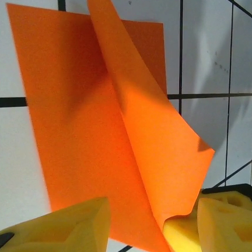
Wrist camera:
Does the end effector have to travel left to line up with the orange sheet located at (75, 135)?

Yes.

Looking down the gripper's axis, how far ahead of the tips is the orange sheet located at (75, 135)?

34 mm.

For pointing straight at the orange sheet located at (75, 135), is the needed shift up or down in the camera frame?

Up.

